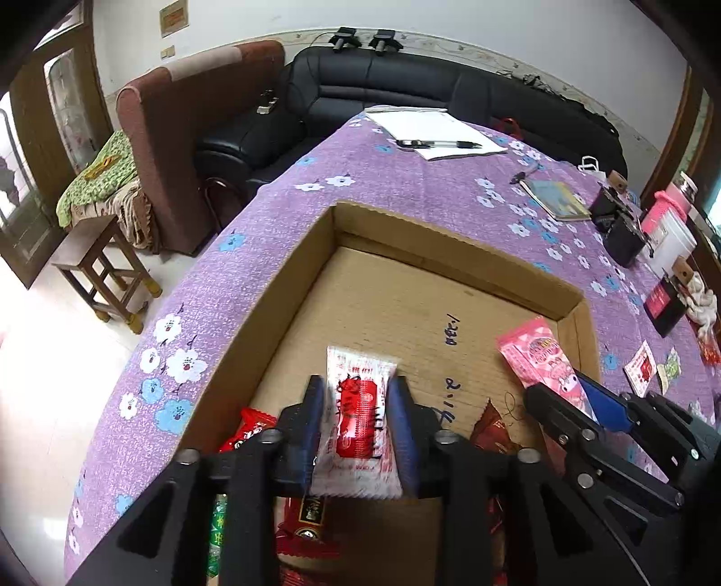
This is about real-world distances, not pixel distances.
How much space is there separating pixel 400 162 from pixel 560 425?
31.1 cm

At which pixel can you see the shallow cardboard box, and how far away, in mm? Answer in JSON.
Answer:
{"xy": [289, 266], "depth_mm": 153}

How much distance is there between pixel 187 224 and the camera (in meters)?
1.043

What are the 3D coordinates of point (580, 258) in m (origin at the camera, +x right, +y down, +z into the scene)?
(0.253, -0.059, 0.234)

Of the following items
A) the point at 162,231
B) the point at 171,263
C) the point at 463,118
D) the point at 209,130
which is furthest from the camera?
the point at 171,263

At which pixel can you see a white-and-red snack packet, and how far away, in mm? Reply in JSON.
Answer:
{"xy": [358, 419], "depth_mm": 112}

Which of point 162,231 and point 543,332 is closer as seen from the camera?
point 543,332

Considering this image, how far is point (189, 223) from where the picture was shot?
3.459 ft

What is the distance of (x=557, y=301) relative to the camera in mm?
167

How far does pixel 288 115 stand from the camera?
3.416 ft

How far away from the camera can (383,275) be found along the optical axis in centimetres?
19.4

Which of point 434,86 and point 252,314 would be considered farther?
point 434,86

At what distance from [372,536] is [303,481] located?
80 mm

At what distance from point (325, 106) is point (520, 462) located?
1409 mm

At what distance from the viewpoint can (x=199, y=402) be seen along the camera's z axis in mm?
103

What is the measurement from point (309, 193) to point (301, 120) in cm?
120.6

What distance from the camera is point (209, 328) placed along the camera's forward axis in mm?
156

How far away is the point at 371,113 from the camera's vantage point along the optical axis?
37.5 centimetres

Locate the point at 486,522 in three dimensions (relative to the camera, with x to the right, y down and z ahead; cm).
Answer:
(2.9, 4.7, 4.3)
